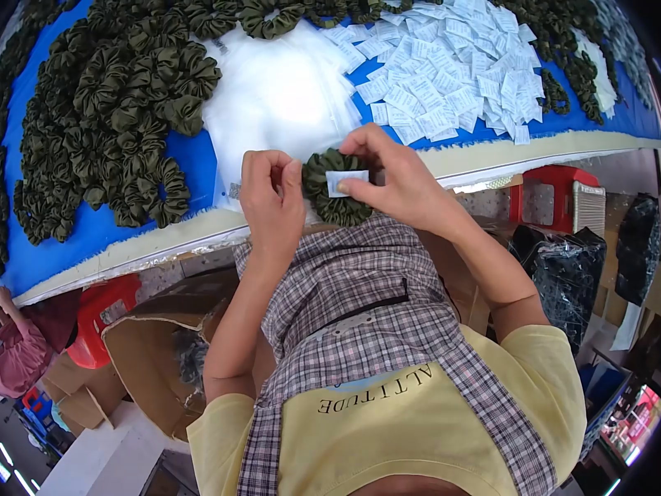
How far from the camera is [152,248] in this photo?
0.329 m

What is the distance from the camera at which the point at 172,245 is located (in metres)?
0.335

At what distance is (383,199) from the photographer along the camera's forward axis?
0.832 ft

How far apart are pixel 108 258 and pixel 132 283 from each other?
833 mm

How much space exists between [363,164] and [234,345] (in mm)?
279

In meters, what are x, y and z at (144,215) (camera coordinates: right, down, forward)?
(-0.295, -0.051, 0.321)

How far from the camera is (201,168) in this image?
31.7cm

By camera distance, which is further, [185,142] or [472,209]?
[472,209]

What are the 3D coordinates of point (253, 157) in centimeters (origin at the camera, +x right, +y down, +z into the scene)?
(-8.2, -9.7, 24.9)

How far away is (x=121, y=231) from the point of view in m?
0.315

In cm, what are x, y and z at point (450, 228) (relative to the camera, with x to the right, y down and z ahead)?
(12.6, -2.0, 24.3)

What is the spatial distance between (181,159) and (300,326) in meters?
0.333

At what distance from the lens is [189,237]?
344mm

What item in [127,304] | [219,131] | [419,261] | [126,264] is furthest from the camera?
[127,304]

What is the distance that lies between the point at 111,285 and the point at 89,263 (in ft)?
2.247

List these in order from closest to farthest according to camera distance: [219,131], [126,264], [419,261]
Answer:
[219,131] → [126,264] → [419,261]

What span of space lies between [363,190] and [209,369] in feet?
1.038

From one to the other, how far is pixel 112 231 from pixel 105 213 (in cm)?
3.4

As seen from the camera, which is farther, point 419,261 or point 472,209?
point 472,209

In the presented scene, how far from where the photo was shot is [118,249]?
0.331m

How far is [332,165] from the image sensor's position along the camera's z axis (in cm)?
27.3

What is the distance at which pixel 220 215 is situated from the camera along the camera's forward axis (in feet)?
1.168

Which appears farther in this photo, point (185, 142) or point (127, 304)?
point (127, 304)
